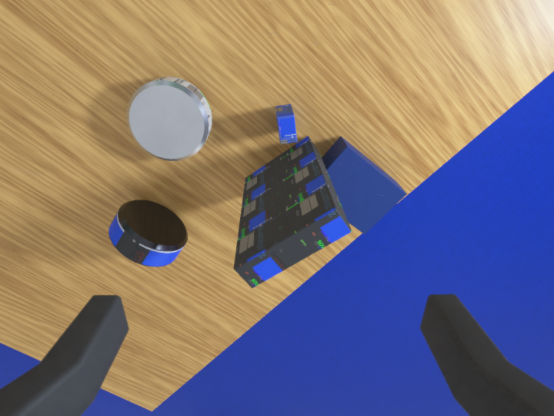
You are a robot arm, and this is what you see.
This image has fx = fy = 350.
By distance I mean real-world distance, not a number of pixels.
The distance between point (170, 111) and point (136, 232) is 13.3 centimeters.
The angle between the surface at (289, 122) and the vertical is 89°.
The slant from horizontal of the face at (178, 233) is 90°.
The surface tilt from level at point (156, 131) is 0°.
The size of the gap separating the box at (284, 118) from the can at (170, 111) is 7.2 centimeters.
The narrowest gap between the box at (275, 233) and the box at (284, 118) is 1.7 centimeters.
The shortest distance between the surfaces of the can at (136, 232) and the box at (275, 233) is 9.3 centimeters.
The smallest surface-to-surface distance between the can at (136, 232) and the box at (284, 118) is 16.3 centimeters.
